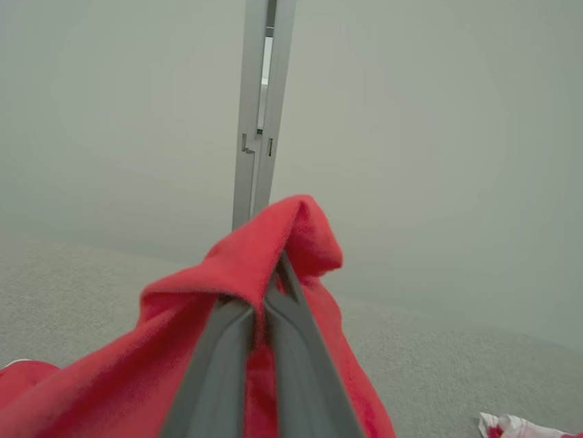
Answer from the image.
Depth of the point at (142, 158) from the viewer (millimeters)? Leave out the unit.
696
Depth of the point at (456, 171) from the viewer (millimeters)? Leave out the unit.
641
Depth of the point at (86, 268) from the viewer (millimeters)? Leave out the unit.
420
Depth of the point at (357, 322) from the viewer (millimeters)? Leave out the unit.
426
